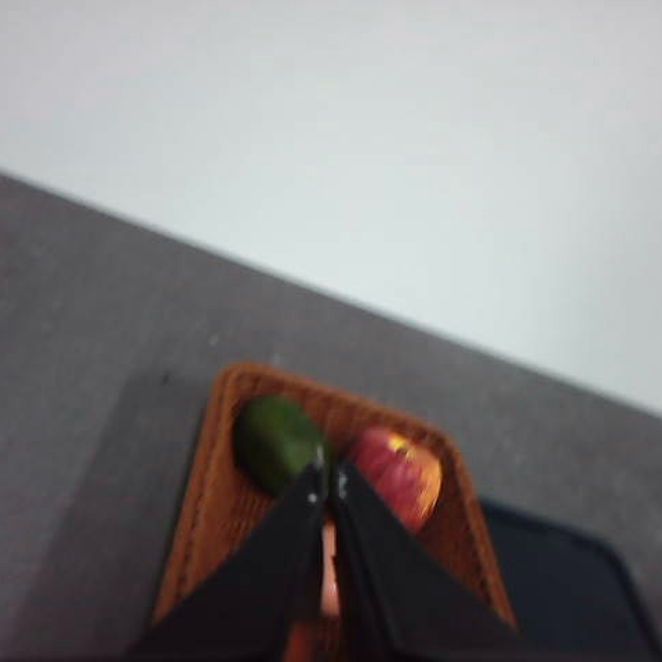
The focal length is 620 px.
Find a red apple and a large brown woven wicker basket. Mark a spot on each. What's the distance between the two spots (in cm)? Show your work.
Red apple: at (404, 472), depth ~ 40.7 cm
Large brown woven wicker basket: at (224, 504), depth ~ 39.3 cm
Gap across the image ~ 11.6 cm
Depth gap = 40.7 - 39.3 = 1.4 cm
Distance = sqrt(gap across the image**2 + depth gap**2) = sqrt(11.6**2 + 1.4**2) = 11.7 cm
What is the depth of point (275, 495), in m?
0.423
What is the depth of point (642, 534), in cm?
61.7
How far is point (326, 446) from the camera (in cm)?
43.6
